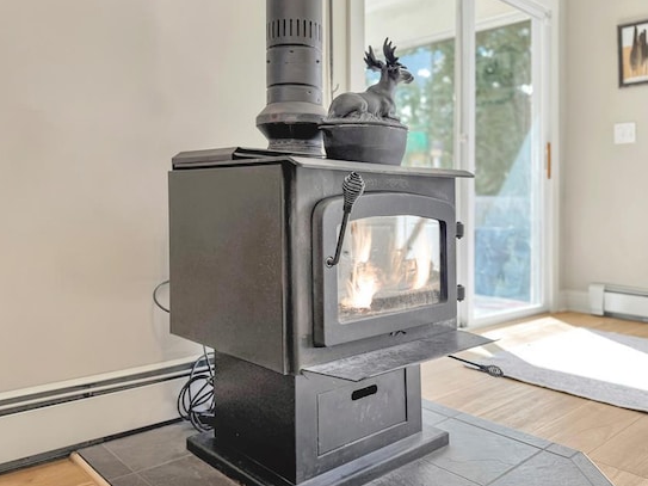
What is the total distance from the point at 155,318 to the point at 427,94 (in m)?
2.13

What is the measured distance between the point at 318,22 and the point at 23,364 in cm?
119

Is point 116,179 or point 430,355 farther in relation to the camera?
point 116,179

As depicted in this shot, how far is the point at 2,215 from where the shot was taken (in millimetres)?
1467

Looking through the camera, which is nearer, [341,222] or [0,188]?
[341,222]

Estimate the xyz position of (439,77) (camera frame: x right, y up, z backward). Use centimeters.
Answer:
(63, 90, -322)

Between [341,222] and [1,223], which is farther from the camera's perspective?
[1,223]

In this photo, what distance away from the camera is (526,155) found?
11.8 feet

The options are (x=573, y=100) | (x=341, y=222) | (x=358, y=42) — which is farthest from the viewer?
(x=573, y=100)

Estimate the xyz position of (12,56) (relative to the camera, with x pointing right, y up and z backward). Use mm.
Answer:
(-792, 473, -1484)

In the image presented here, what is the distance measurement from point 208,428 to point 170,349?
10.5 inches

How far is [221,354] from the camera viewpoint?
1520 millimetres

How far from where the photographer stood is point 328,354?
4.18ft

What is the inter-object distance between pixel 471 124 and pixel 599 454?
193 centimetres

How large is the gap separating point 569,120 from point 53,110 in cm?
312

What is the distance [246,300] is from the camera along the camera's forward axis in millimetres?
1298

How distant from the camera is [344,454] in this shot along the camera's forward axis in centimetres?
138

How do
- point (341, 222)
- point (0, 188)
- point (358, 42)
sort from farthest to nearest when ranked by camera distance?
point (358, 42) > point (0, 188) > point (341, 222)

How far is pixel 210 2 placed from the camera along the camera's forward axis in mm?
1860

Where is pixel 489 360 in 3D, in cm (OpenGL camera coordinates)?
(70, -49, -248)

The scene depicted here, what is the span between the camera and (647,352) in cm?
258

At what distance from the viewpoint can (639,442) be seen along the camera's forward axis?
63.9 inches

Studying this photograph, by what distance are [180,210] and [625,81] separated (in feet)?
9.70
